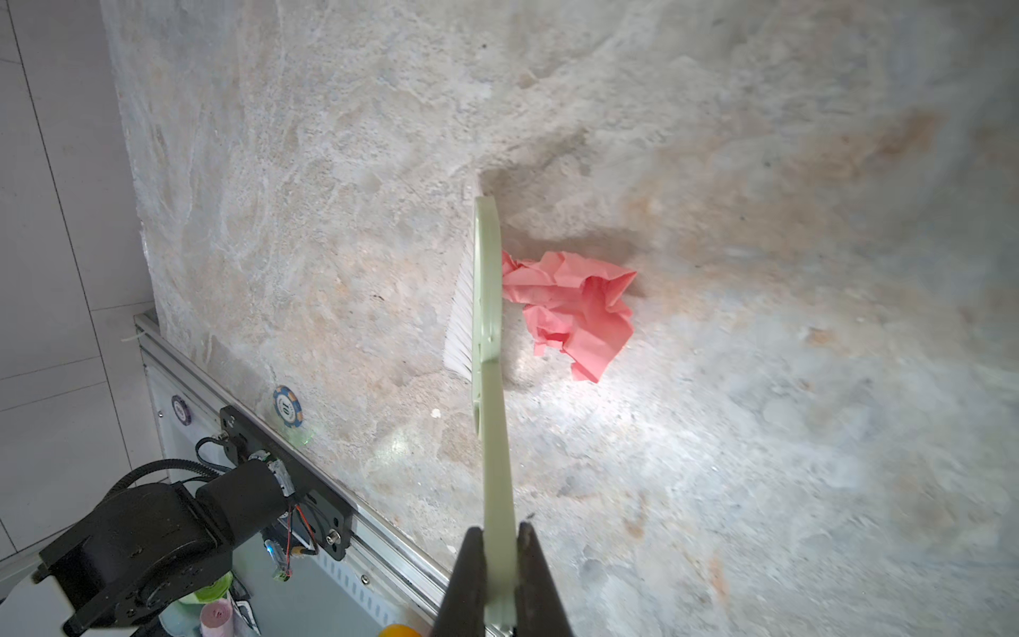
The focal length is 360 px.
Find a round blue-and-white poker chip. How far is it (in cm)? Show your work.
Pixel: (287, 409)
Opposite edges: (277, 388), (299, 426)
Size in the image = sqrt((299 - 277)^2 + (426 - 388)^2) = 44 px
Actual size ≈ 4.0 cm
Depth = focal length * actual size / size in the image = 360 * 4.0 / 44 = 32.7 cm
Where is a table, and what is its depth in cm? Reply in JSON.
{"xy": [716, 441], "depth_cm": 16.4}
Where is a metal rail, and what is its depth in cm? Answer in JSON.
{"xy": [385, 539], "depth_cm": 32.2}
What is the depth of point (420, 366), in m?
0.24
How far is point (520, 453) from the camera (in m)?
0.22
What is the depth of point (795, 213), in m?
0.13
